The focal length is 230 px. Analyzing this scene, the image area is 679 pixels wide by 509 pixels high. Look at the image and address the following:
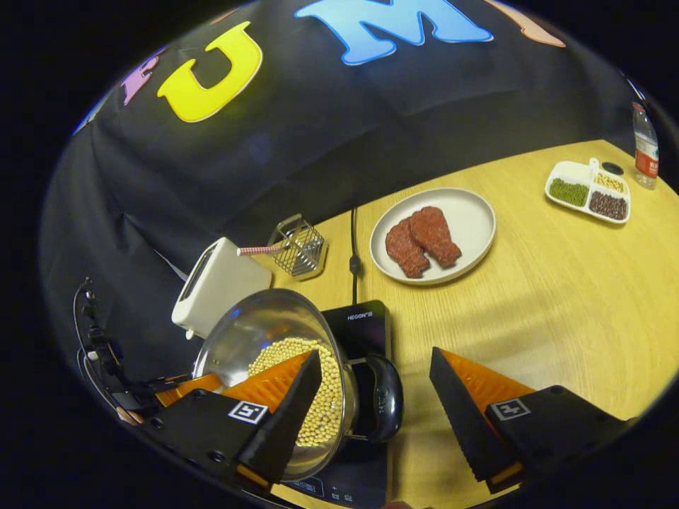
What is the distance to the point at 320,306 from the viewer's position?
36.5 cm

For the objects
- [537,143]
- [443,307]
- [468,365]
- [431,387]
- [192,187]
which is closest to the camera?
[468,365]

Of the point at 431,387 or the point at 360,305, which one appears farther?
the point at 360,305

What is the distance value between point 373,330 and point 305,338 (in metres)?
0.088

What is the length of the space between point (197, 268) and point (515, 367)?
0.588 meters

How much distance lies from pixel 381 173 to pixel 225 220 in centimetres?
49.0

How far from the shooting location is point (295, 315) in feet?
0.824

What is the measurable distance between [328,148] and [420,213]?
27.6 cm

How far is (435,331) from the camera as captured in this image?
0.779ft

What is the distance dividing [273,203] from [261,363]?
468 millimetres

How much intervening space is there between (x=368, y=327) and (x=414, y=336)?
0.223 ft

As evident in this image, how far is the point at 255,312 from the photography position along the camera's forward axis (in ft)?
0.916

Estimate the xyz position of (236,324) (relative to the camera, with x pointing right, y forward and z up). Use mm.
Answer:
(-150, 287, -110)

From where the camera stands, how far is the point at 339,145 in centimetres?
45.2

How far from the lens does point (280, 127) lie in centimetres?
43.0

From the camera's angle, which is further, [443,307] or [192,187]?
[192,187]

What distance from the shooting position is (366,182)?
516 millimetres

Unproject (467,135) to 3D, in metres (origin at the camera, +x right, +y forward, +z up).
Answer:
(0.266, 0.373, 0.303)

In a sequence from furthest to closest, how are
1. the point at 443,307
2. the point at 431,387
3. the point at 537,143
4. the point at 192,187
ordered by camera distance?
the point at 192,187 → the point at 537,143 → the point at 443,307 → the point at 431,387

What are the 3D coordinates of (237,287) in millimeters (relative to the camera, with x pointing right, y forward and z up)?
(-212, 428, -74)

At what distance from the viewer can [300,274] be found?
1.445 ft

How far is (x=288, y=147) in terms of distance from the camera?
469 millimetres
